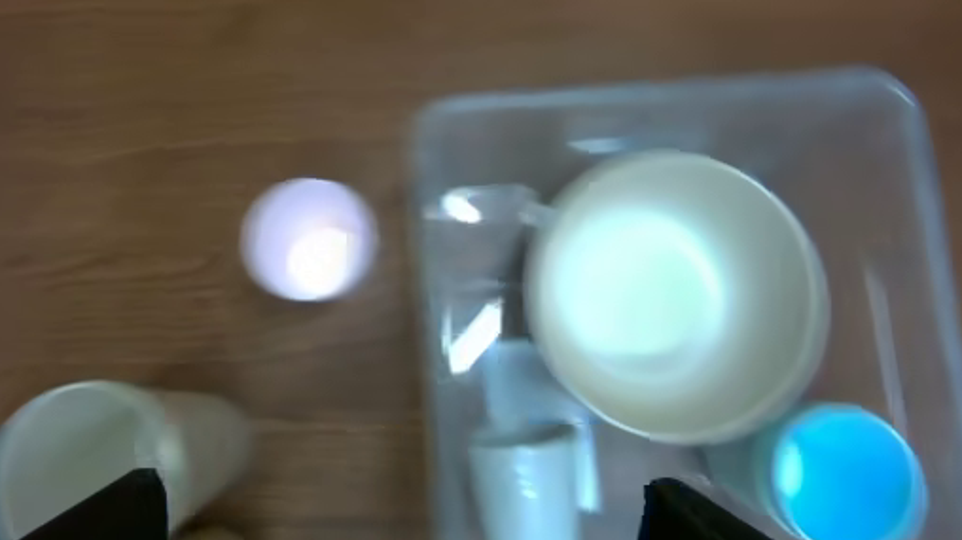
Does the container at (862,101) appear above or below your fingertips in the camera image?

above

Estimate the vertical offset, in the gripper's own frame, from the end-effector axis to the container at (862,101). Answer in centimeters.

up 1.4

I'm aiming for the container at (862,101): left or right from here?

right

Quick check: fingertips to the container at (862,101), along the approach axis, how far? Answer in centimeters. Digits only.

27.7

